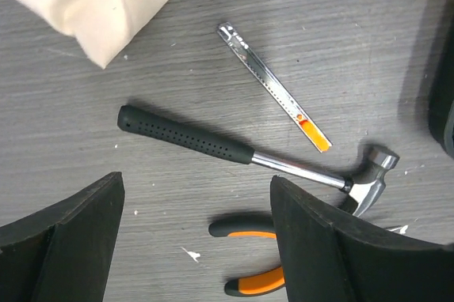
### To push the tool case at pixel (442, 91) aside, should the gripper travel along the left or right part of the frame?
right

### In a 1x2 grid whose cells are indexed by increasing x, which cell contains the hammer at pixel (363, 186), column 0 or column 1?
column 1

### Which direction, right or left, would a camera pan that heads away from the hammer at pixel (363, 186)?
left

